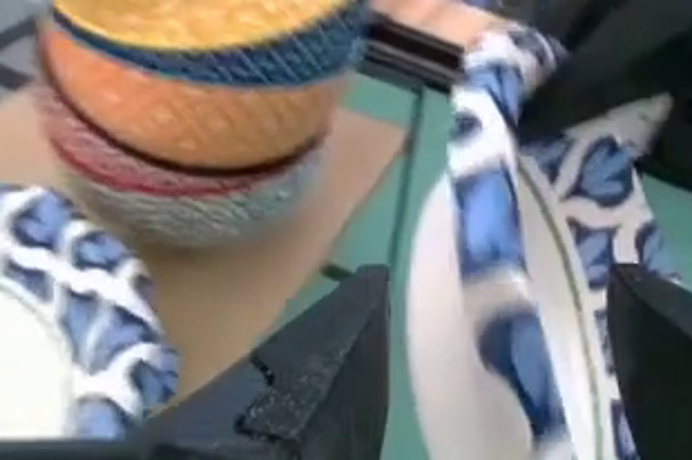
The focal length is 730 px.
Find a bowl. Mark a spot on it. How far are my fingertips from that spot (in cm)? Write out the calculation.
Where the fingertips would meet: pixel (502, 298), depth ≈ 11.0 cm
Bowl: pixel (184, 208), depth ≈ 28.5 cm
Ahead = object depth - fingertip depth = 28.5 - 11.0 = 17.5 cm
Right of the fingertips ≈ -10.9 cm
Down from the fingertips ≈ -0.4 cm
Straight-line distance = sqrt(ahead^2 + right^2 + down^2) = sqrt(17.5^2 + (-10.9)^2 + (-0.4)^2) = 20.6 cm
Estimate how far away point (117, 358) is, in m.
0.225
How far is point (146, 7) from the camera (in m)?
0.307
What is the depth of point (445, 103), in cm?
79.2
